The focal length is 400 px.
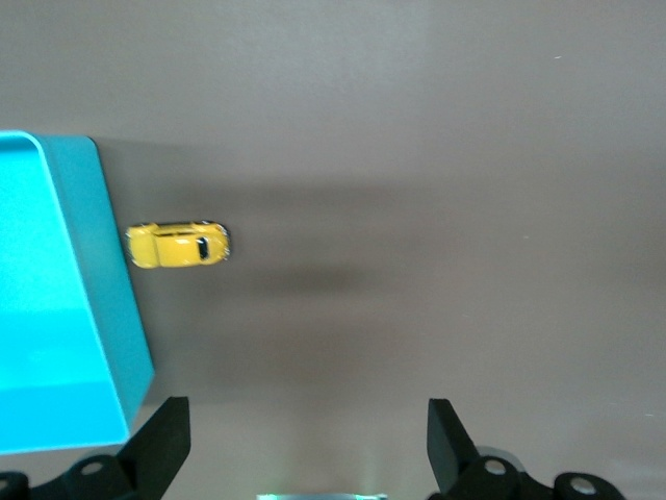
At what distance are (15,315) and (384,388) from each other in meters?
0.47

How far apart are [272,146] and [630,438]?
66.4 cm

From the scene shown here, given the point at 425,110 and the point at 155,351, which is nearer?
the point at 425,110

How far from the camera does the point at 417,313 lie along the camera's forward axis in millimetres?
508

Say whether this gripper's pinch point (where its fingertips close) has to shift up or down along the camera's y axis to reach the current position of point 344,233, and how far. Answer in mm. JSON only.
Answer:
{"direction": "up", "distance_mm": 86}

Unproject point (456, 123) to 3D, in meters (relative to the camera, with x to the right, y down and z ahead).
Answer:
(0.128, -0.140, 0.429)

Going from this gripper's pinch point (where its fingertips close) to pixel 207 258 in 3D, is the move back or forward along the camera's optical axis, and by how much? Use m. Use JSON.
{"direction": "forward", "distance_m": 0.277}

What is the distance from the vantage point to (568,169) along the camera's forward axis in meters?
0.45

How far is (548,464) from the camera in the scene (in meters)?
0.61

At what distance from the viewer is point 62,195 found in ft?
1.14

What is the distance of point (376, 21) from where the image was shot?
0.39 m

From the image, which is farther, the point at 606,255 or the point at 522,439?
the point at 522,439

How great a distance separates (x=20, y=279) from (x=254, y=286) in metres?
0.27

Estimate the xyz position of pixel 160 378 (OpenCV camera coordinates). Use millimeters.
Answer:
(-230, 162, 525)

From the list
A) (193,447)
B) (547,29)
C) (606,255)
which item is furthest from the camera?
(193,447)

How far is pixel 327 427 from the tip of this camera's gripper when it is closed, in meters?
0.44

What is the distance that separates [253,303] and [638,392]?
555 mm

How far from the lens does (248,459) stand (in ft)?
1.91

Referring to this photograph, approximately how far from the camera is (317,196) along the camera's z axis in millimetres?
450

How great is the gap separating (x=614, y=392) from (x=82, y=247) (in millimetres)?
691

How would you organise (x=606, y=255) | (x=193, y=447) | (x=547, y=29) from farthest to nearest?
(x=193, y=447) → (x=606, y=255) → (x=547, y=29)

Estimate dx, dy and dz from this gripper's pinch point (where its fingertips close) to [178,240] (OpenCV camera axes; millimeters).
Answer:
(-158, -78, 264)

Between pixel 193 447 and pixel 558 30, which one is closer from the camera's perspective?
pixel 558 30

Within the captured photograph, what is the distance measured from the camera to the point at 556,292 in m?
0.51

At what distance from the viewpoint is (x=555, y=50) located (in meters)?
0.41

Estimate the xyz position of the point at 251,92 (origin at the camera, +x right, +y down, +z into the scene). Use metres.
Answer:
(-0.086, -0.165, 0.409)

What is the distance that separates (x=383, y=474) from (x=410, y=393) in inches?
6.03
